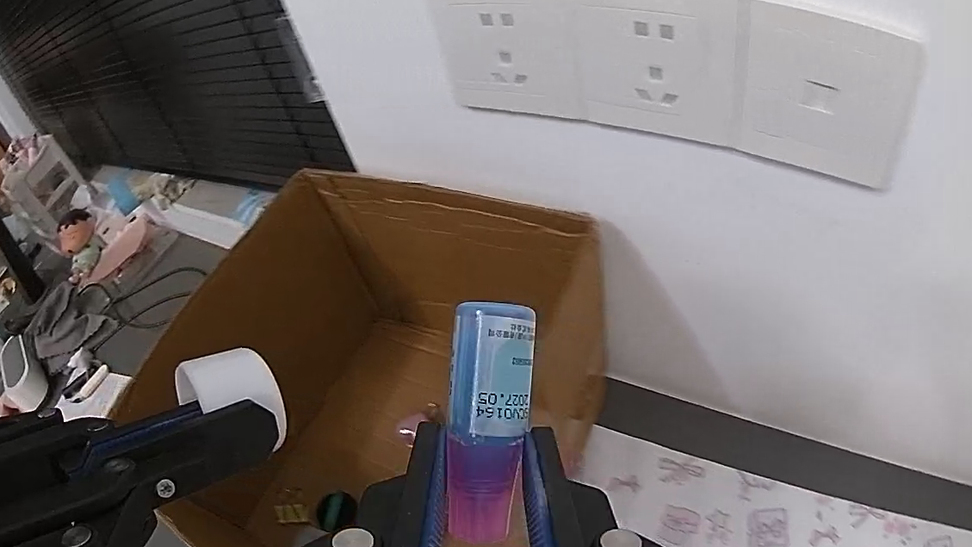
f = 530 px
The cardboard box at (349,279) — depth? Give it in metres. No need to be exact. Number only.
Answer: 0.54
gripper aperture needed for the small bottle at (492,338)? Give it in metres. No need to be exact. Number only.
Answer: 0.02
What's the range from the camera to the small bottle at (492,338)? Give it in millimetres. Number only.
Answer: 120
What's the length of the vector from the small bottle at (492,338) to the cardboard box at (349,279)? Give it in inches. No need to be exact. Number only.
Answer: 17
